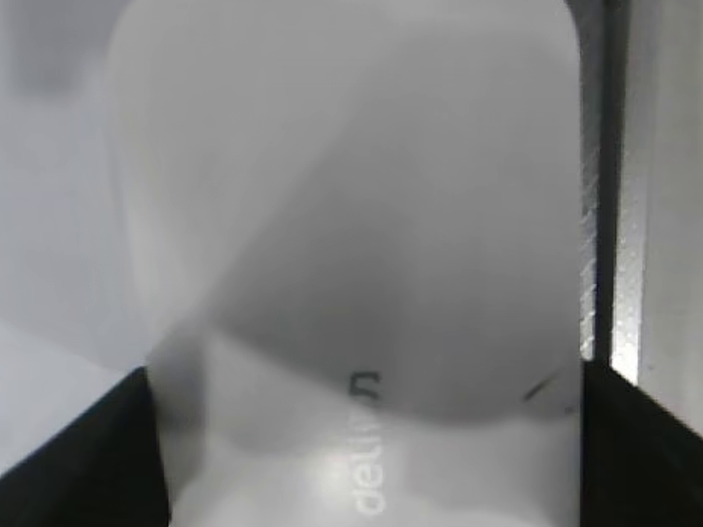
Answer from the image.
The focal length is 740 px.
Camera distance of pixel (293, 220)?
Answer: 9.8 centimeters
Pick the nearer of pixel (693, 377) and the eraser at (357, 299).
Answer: the eraser at (357, 299)
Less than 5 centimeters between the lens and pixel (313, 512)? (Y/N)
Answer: N
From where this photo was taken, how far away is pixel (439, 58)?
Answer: 9.3 centimeters
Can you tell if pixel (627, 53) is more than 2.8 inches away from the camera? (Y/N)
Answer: Y
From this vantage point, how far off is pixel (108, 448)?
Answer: 9.3 centimeters
